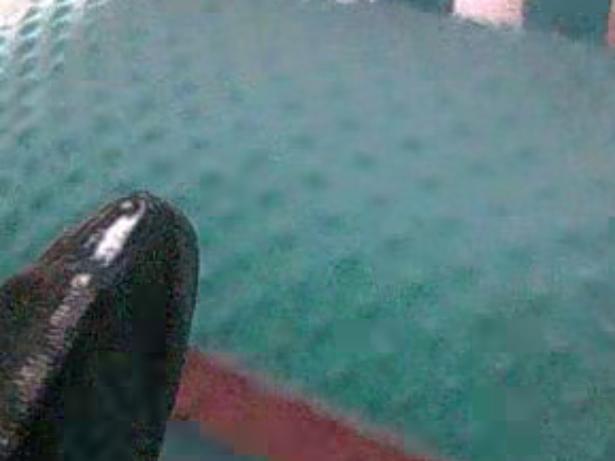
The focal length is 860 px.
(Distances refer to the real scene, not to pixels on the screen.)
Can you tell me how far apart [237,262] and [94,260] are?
26.5cm

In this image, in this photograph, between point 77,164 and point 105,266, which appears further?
point 77,164

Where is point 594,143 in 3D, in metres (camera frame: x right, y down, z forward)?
(0.122, -0.037, 0.355)

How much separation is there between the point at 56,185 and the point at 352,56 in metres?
0.149

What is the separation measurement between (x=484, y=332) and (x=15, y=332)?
9.86 inches

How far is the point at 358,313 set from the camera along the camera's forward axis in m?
0.323

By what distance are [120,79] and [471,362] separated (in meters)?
0.235

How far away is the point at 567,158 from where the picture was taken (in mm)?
350

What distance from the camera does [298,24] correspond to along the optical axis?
1.482 feet

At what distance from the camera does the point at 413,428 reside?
31.3 centimetres

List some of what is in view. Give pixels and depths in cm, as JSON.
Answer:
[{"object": "pillow", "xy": [343, 226], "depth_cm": 34.2}]

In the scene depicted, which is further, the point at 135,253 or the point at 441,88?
the point at 441,88

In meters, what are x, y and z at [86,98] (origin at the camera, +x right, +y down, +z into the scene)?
(-0.106, -0.064, 0.433)

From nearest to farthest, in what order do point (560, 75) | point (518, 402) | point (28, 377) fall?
point (28, 377)
point (518, 402)
point (560, 75)

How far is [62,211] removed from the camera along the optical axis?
1.286ft

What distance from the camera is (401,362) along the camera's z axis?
31.3 centimetres

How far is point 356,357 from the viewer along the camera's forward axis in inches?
12.58

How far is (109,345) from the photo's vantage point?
3.06 inches
